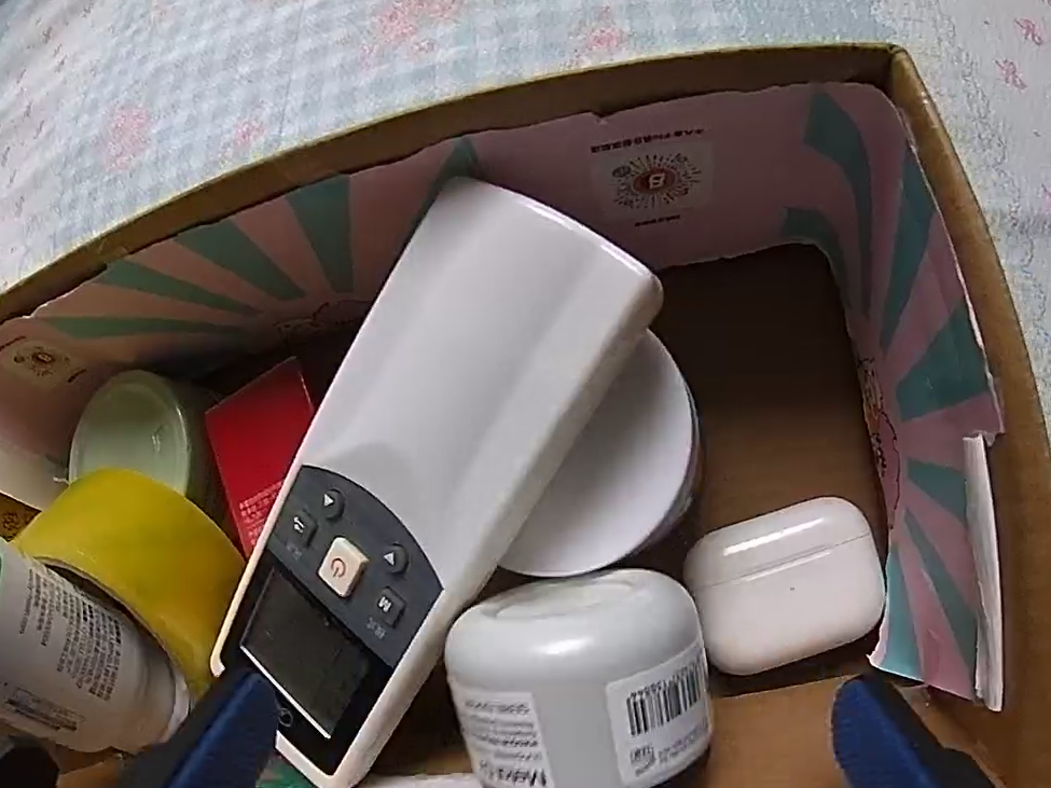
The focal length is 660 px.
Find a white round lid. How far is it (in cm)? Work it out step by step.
Pixel: (614, 474)
Edge pixels: (568, 575), (687, 386)
Span in the image = √((687 − 568)² + (575 − 386)²) = 223 px
Physical span ≈ 5.2 cm
Depth = focal length × physical span / span in the image = 660 × 5.2 / 223 = 15.4 cm
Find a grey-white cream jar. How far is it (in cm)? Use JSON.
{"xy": [588, 690], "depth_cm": 12.4}
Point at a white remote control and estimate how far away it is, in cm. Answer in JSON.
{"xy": [464, 442], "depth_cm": 14.1}
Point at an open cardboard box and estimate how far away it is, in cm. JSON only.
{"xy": [1024, 442], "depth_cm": 9.4}
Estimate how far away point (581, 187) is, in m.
0.148
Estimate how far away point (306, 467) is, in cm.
15.4
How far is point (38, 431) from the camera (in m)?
0.200
